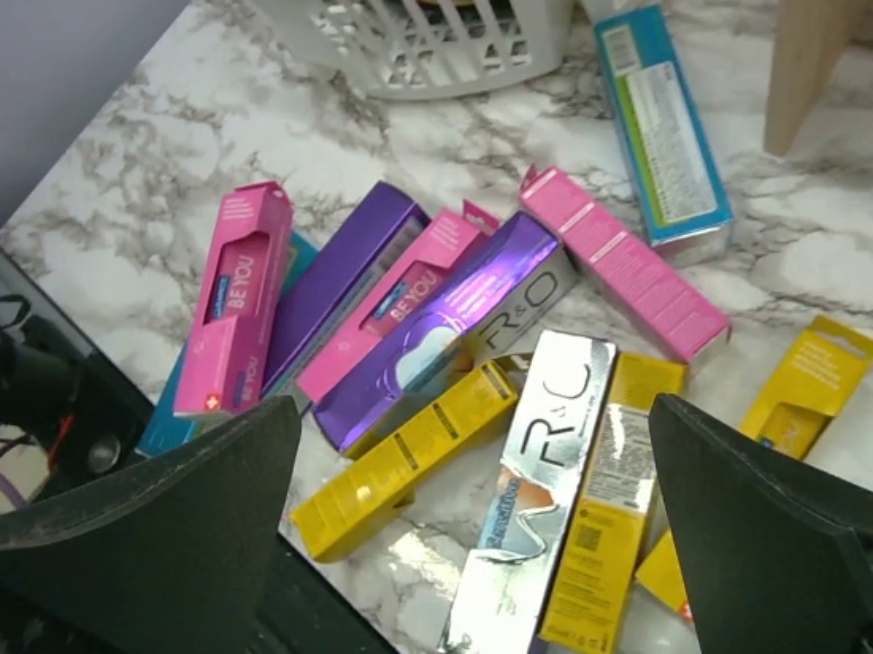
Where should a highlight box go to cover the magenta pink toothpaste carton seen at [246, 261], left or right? Left
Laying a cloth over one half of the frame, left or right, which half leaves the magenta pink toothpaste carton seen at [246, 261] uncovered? Right
